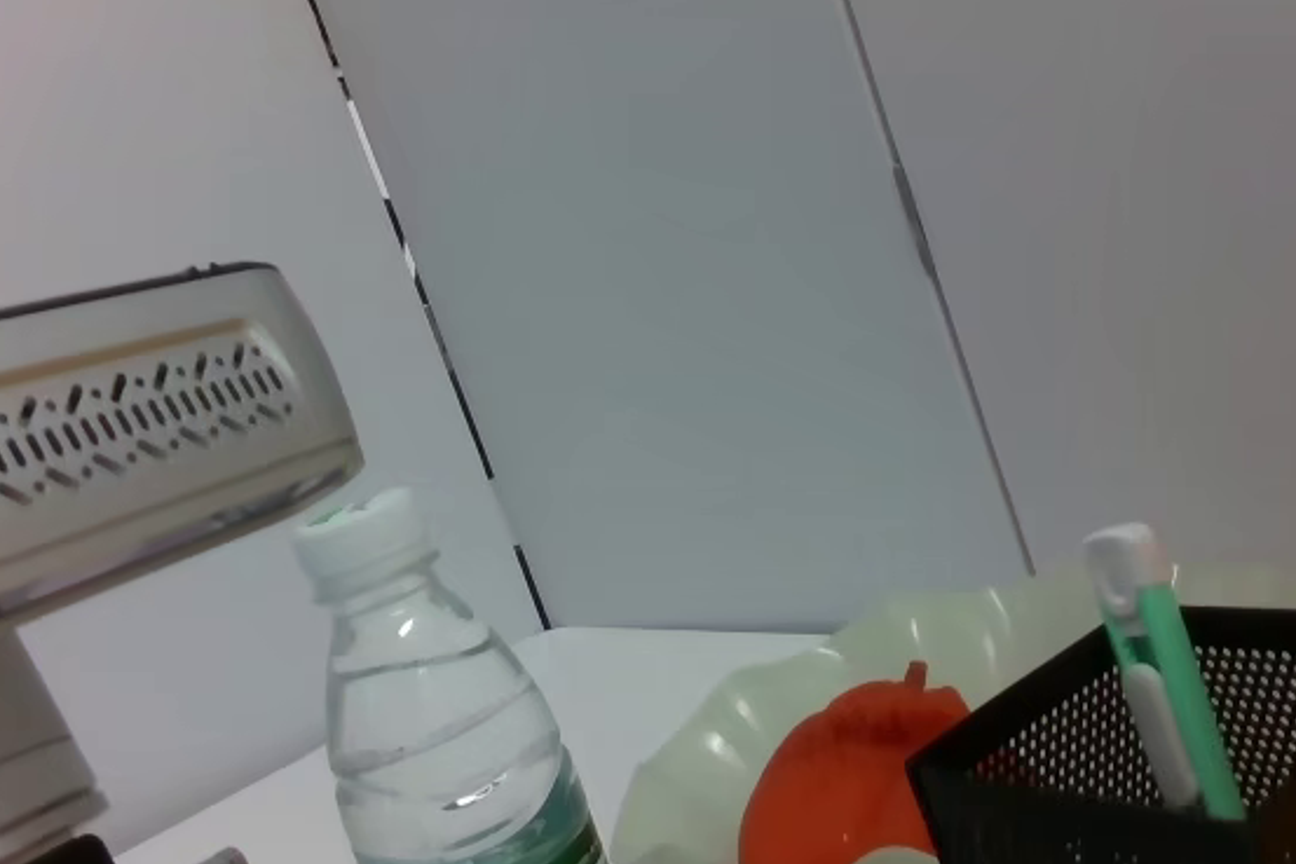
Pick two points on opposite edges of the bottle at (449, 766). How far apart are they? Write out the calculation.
Actual span: about 5.7 cm
Opposite edges: (339, 807), (557, 727)
Span in pixels = sqrt((557 - 339)^2 + (807 - 727)^2) = 232 px
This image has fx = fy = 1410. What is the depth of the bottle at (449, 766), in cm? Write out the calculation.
Depth = focal length * actual span / span in pixels = 1410 * 5.7 / 232 = 34.6 cm
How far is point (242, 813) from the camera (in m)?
0.767
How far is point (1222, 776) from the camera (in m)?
0.277
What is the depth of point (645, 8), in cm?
65.3
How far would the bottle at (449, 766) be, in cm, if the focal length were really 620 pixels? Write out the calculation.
Depth = focal length * actual span / span in pixels = 620 * 5.7 / 232 = 15.2 cm
